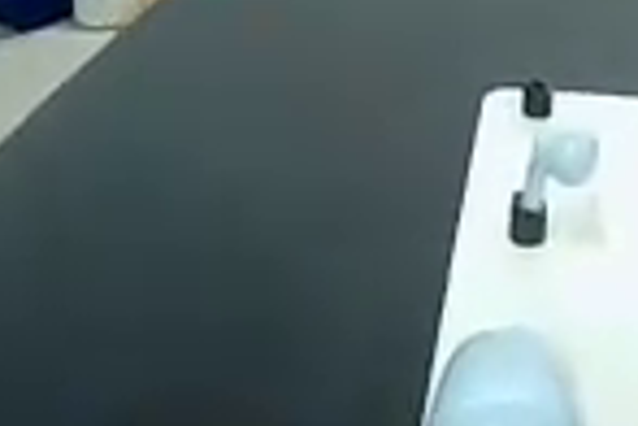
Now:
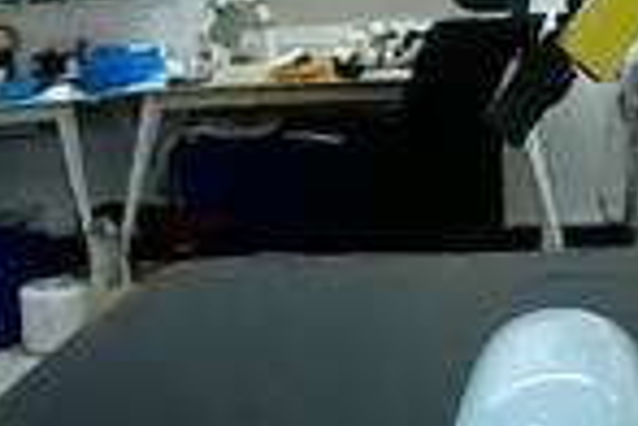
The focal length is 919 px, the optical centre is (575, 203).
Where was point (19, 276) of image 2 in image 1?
out of view
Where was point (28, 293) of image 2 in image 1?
out of view
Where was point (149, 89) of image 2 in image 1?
out of view
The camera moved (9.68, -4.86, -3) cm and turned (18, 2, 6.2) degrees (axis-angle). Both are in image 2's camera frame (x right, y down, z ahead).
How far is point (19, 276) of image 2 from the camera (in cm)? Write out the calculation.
Match in image 1: out of view, so can't triangulate
Depth ≈ 245.9 cm
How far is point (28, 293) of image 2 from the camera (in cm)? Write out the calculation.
Match in image 1: out of view, so can't triangulate
Depth ≈ 236.6 cm
